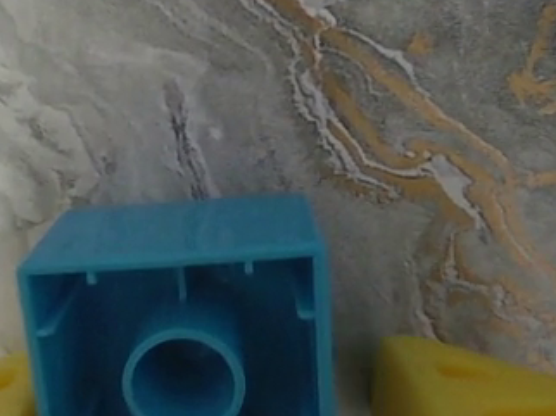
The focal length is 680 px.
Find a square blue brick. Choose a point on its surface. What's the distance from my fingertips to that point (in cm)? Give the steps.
Where the fingertips would meet: at (224, 371), depth ≈ 9.3 cm
Square blue brick: at (123, 283), depth ≈ 8.0 cm
Ahead = object depth - fingertip depth = 8.0 - 9.3 = -1.3 cm
Right of the fingertips ≈ -1.2 cm
Down from the fingertips ≈ -1.5 cm
Straight-line distance = sqrt(ahead^2 + right^2 + down^2) = sqrt((-1.3)^2 + (-1.2)^2 + (-1.5)^2) = 2.3 cm
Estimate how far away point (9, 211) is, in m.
0.09
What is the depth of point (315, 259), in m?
0.07
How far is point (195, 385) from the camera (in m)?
0.08
